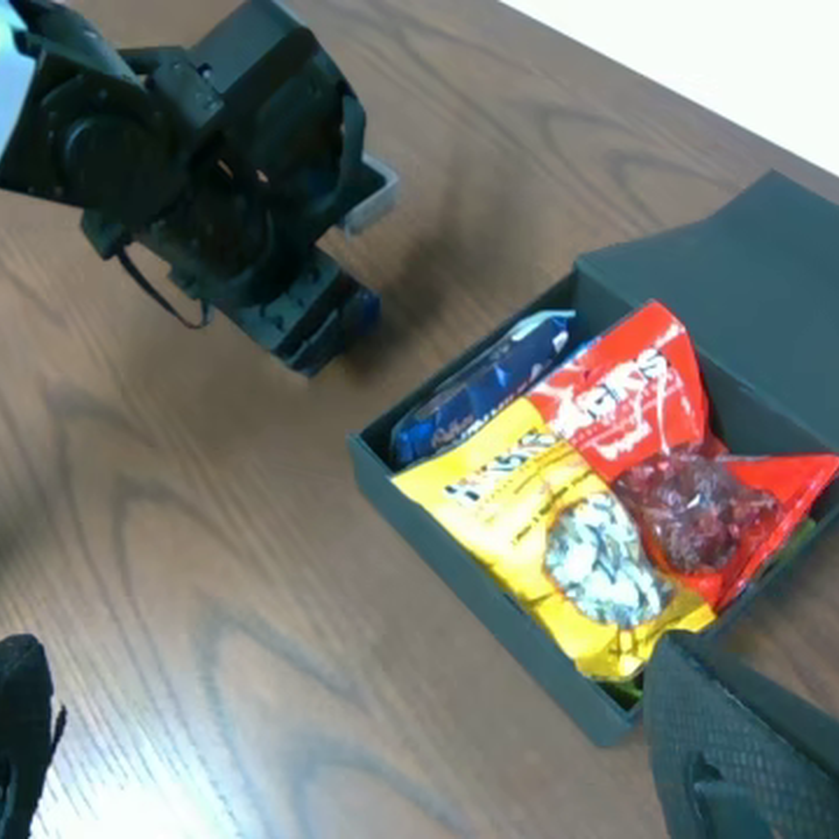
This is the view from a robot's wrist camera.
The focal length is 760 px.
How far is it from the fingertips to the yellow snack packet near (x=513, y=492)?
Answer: ~31.0 cm
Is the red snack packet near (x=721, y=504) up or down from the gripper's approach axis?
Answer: down
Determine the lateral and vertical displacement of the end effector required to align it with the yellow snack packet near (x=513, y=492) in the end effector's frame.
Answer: right by 8.9 cm; down by 12.8 cm
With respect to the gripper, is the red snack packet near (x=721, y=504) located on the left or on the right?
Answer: right
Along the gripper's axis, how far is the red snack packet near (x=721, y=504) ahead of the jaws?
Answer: ~26.8 cm
